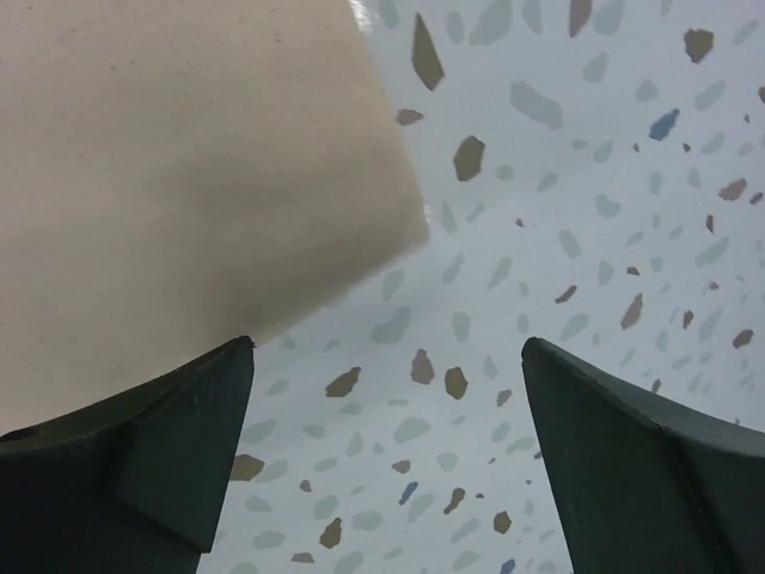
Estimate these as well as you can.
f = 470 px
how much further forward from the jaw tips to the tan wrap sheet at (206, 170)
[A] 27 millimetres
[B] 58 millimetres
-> B
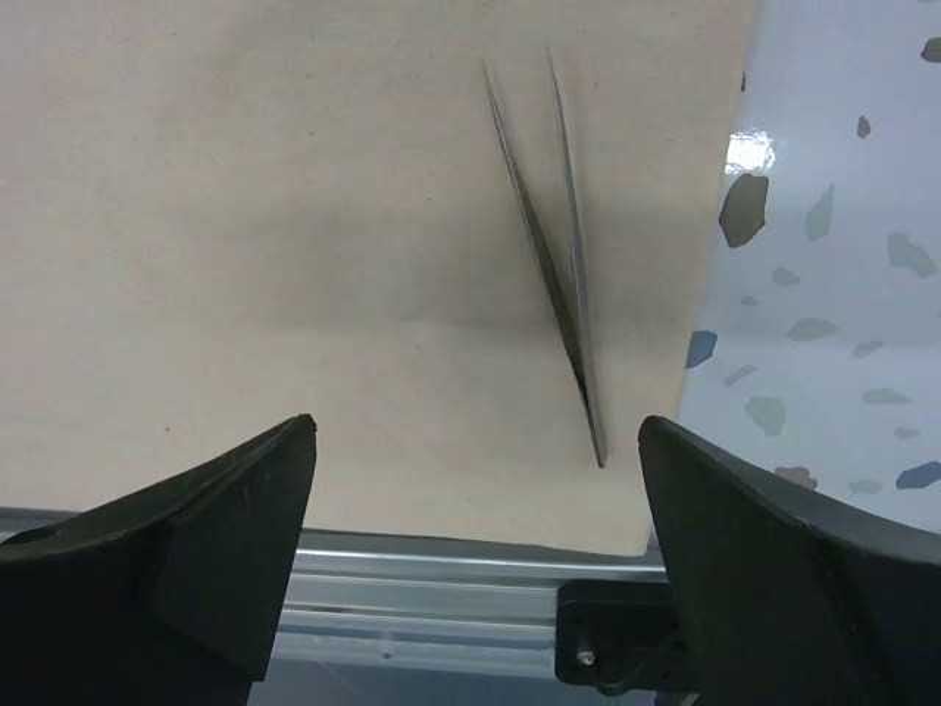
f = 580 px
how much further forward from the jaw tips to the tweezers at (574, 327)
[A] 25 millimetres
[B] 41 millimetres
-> B
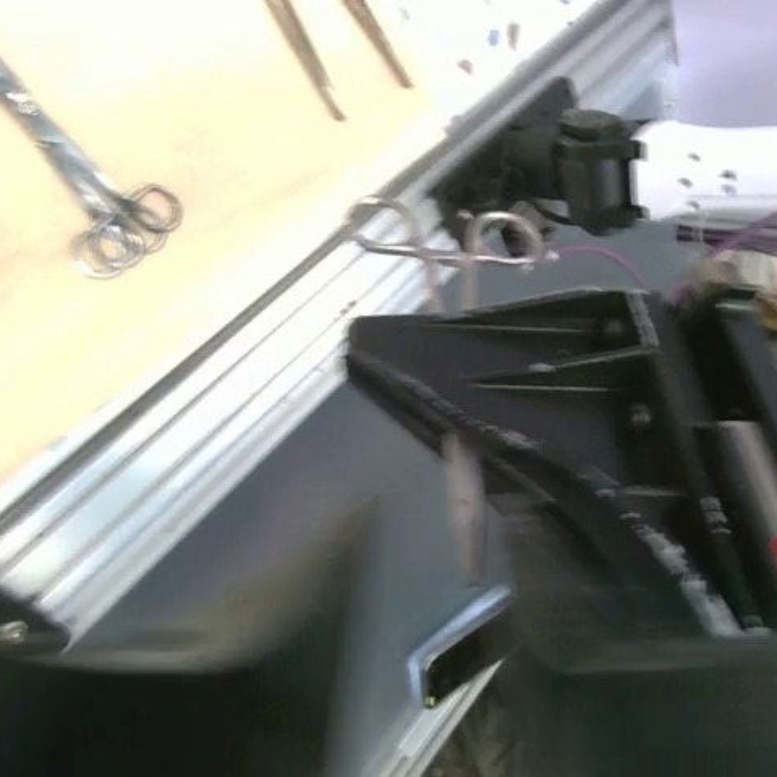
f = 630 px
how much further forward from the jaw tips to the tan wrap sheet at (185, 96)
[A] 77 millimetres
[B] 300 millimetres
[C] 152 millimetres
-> B
